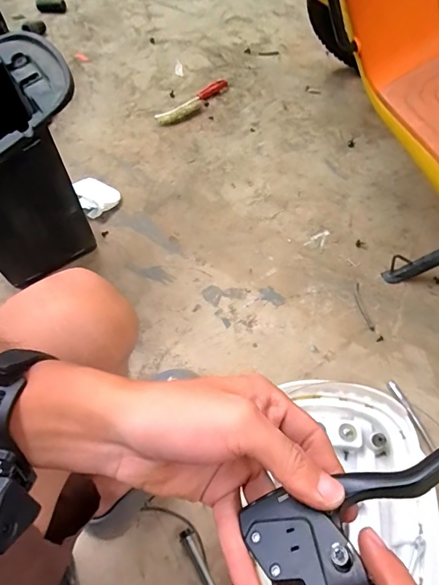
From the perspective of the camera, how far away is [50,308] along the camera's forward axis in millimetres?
304

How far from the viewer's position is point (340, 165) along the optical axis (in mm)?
989

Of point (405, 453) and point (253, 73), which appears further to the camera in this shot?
point (253, 73)

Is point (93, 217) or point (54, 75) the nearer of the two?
point (54, 75)

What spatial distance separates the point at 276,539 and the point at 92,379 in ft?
0.412

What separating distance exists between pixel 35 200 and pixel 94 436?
0.553 metres

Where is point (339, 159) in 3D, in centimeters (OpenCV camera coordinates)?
(29.0, -32.2, 99.9)

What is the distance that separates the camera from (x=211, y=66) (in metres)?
1.195

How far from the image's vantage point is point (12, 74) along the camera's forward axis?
0.651 meters

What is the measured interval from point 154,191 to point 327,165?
0.417 metres

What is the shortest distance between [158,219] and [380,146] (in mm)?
568

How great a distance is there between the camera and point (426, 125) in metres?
0.705

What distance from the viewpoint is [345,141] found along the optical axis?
1.027 m

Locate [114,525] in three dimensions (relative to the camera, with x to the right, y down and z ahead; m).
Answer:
(-0.156, 0.345, 0.612)

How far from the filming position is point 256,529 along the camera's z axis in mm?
208

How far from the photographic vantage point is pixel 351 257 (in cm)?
84.7

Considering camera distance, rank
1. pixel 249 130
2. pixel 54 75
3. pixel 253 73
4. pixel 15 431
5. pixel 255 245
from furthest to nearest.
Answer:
1. pixel 253 73
2. pixel 249 130
3. pixel 255 245
4. pixel 54 75
5. pixel 15 431

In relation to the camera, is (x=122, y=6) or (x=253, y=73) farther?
(x=122, y=6)

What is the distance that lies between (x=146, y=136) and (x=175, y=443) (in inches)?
39.21

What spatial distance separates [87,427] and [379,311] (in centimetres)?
67.6

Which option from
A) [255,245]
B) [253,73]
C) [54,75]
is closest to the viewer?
[54,75]

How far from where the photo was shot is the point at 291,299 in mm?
808

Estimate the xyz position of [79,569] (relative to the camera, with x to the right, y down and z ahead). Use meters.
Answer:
(-0.202, 0.398, 0.594)
